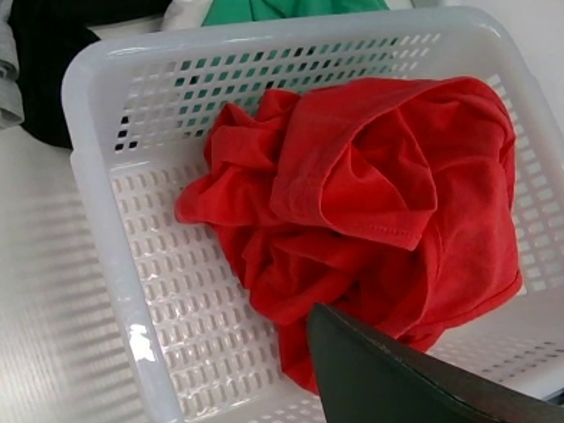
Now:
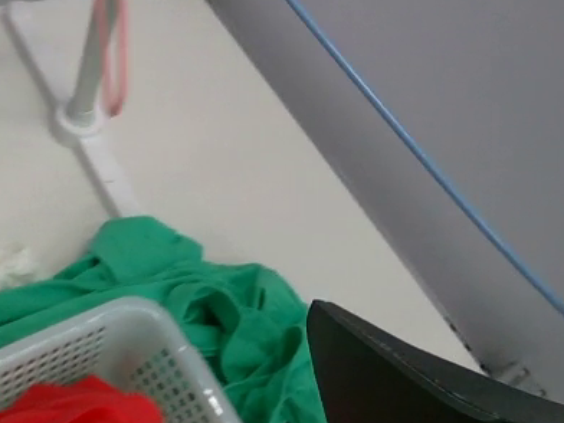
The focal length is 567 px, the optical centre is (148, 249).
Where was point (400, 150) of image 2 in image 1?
out of view
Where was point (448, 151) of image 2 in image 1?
out of view
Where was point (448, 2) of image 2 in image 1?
out of view
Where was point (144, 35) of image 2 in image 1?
out of view
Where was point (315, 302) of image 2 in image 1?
on the gripper
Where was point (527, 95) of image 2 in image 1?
out of view
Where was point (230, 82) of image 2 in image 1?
out of view
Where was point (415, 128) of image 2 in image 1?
out of view
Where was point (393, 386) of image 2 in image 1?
on the gripper
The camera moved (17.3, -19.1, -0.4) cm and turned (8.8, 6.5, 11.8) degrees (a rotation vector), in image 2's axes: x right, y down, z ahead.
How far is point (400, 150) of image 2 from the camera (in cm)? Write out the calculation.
In image 1: out of view, so can't triangulate
Depth ~ 74.7 cm
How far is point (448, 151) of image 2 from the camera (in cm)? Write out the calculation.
In image 1: out of view, so can't triangulate
Depth ~ 69.4 cm
